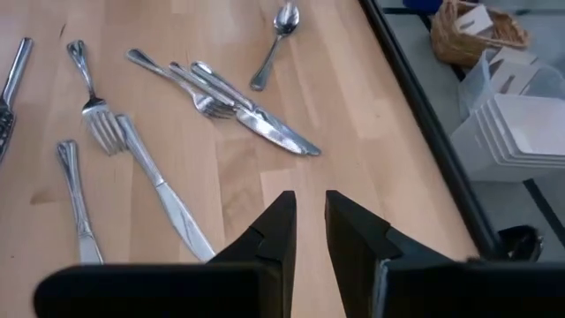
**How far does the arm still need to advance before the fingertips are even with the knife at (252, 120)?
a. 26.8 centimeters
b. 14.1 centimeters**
a

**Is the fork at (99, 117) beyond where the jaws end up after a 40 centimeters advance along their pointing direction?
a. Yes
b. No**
b

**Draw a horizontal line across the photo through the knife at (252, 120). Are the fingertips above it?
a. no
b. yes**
a

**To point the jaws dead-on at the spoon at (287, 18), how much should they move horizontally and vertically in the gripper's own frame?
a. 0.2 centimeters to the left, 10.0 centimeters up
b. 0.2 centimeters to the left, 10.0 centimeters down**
a

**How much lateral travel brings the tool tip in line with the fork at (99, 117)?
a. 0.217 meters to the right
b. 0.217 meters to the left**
b

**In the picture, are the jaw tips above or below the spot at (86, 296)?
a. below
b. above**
b

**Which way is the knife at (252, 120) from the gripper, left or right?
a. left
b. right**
a

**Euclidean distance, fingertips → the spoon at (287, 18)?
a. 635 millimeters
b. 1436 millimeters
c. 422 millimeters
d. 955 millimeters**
c

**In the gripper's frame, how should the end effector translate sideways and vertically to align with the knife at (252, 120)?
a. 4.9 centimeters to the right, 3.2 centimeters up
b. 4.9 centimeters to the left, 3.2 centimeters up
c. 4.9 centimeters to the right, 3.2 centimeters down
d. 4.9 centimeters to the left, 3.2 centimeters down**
d

